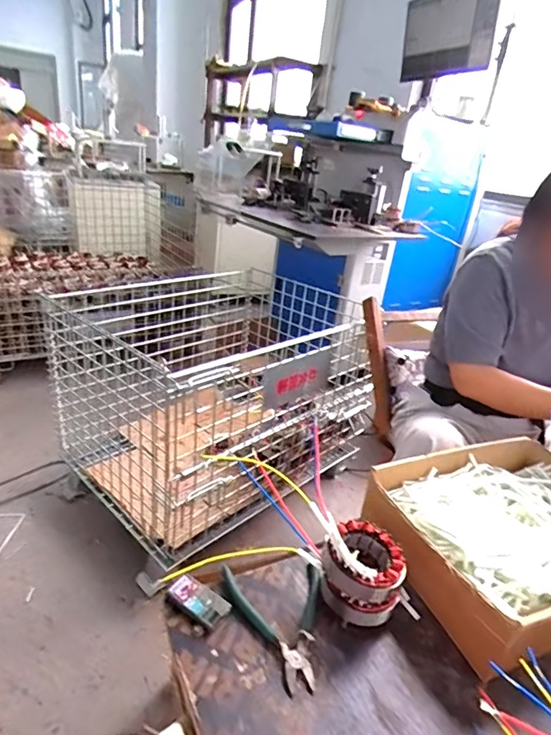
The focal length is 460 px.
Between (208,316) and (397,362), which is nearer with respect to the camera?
(397,362)

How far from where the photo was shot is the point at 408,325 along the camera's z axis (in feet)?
4.21

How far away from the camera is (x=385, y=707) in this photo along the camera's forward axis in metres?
0.43

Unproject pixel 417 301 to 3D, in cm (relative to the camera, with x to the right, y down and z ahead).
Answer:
(66.2, -30.9, 213.5)

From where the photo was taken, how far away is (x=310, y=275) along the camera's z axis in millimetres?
1819

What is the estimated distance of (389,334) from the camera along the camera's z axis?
1276mm

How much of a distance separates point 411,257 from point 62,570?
1705mm

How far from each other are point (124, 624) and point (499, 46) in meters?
2.41

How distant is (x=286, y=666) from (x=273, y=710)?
0.04 metres

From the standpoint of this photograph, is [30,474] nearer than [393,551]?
No

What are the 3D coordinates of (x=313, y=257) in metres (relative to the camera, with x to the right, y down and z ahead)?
(0.144, -0.422, 1.756)

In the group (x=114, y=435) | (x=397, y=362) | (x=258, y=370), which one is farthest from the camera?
(x=114, y=435)

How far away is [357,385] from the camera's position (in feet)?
4.52

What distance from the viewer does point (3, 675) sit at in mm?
956

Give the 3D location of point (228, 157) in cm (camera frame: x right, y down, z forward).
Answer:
(-27.3, -121.4, 265.0)

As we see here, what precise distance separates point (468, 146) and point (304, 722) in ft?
7.16

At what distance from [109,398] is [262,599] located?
1.03 m

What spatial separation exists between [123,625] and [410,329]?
102.9 cm

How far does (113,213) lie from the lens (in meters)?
2.53

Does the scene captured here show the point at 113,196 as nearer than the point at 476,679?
No

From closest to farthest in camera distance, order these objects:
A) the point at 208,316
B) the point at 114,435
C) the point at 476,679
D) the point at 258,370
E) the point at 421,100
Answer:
the point at 476,679 → the point at 258,370 → the point at 114,435 → the point at 208,316 → the point at 421,100

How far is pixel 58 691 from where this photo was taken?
0.93 metres

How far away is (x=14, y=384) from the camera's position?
1946mm
